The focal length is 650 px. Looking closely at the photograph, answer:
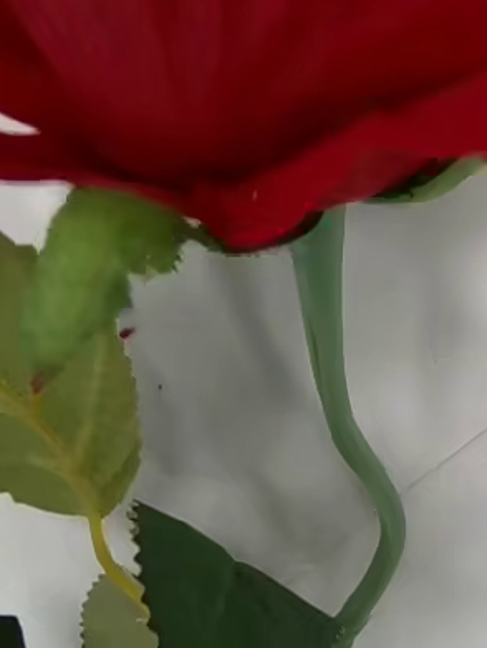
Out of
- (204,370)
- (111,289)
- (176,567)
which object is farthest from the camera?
(204,370)

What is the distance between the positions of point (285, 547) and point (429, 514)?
0.03m

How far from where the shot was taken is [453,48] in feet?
0.15

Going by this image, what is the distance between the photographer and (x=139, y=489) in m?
0.13

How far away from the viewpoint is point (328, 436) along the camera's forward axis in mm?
118

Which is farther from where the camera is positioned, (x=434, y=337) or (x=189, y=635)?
(x=434, y=337)

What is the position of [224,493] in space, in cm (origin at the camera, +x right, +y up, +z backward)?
(-0.3, -3.2, -12.5)

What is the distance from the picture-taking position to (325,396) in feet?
0.38

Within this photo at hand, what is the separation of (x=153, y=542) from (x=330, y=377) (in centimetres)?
5.0

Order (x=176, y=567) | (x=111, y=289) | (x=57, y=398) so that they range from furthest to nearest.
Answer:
(x=57, y=398) → (x=176, y=567) → (x=111, y=289)

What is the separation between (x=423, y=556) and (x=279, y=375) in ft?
0.14

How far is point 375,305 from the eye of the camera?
11.2 cm

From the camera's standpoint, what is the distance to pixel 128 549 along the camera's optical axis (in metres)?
0.13

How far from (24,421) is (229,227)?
5.9cm

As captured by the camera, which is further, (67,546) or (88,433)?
(67,546)

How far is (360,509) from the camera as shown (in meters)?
0.12

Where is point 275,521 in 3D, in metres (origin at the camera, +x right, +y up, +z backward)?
(0.006, -0.037, -0.124)

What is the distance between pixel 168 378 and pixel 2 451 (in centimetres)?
3.2

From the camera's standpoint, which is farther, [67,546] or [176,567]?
[67,546]

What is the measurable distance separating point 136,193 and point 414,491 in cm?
8.4

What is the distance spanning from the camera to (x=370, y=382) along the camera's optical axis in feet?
0.38

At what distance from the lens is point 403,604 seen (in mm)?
121

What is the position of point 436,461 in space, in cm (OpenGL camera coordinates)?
(3.5, -2.5, -11.5)
